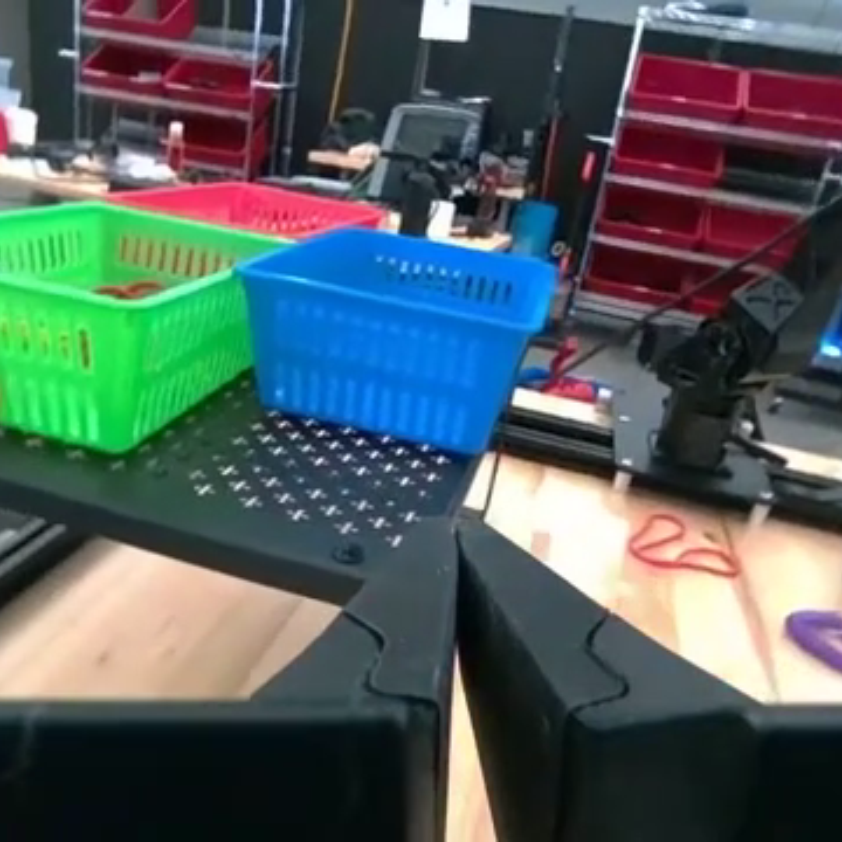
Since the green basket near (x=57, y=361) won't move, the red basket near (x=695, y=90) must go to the left in the image to meet it.
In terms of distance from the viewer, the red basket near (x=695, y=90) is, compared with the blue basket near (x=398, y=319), farther.
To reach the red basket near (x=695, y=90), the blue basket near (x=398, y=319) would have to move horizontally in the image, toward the right.
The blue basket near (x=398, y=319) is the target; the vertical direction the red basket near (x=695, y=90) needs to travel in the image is down.
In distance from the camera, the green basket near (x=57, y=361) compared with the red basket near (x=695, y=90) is closer.
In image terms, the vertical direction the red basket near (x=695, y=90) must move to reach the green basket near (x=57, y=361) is down.
